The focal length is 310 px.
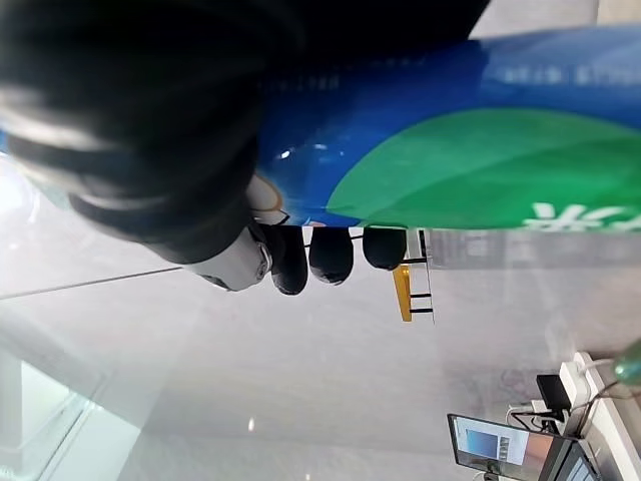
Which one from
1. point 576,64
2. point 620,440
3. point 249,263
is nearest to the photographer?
point 576,64

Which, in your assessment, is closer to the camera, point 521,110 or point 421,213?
point 521,110

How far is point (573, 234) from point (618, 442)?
0.409 meters

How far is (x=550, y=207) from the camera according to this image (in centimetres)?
7.9

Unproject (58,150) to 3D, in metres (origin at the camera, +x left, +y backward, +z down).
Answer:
(0.046, -0.059, -0.020)

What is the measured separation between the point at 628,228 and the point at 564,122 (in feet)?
0.125

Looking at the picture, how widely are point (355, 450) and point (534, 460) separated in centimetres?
73.1

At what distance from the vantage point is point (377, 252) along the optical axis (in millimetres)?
125

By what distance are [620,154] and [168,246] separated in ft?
0.360

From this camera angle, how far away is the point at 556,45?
2.47 inches

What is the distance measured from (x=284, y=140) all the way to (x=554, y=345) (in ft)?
2.750

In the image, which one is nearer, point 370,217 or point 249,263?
point 370,217

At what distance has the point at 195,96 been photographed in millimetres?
61

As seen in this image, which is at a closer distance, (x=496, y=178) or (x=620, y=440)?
(x=496, y=178)

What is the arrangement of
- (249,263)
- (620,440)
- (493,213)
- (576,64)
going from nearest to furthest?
(576,64) < (493,213) < (249,263) < (620,440)

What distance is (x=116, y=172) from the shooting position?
6.3 cm

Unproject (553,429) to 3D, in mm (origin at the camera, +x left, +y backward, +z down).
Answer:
(-584, -749, 410)

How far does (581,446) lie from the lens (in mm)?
632

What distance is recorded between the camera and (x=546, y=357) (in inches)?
28.40

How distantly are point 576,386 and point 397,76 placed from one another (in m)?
0.874

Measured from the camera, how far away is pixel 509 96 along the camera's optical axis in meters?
0.066

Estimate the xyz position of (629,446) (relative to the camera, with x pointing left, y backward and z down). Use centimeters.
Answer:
(-58.3, -55.8, 34.4)

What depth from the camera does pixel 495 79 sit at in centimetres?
6.6
